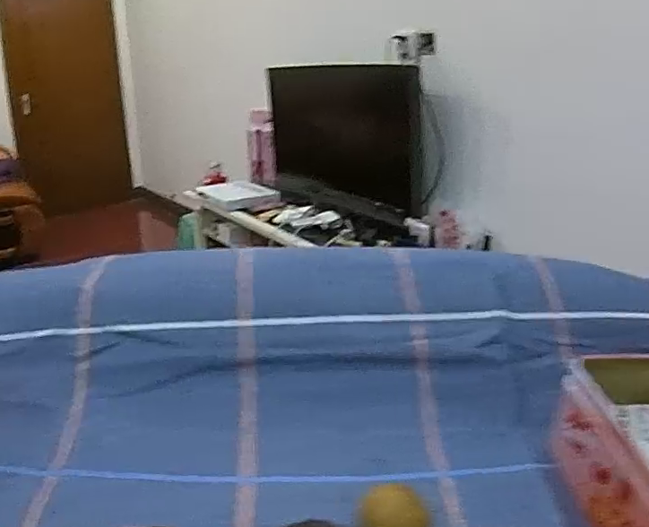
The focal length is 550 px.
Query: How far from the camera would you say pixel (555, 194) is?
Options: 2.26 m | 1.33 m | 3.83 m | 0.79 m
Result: 1.33 m
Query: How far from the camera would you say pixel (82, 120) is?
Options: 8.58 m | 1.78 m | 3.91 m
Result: 3.91 m
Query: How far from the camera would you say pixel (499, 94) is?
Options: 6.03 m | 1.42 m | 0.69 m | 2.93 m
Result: 1.42 m
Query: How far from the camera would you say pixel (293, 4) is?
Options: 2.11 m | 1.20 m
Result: 2.11 m
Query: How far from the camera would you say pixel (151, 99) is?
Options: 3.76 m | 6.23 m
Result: 3.76 m
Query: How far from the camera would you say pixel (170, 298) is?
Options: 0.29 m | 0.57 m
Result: 0.29 m
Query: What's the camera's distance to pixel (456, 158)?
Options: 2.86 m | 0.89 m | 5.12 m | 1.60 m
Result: 1.60 m
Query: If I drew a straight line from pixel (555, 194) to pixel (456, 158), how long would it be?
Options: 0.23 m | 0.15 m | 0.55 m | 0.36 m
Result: 0.36 m
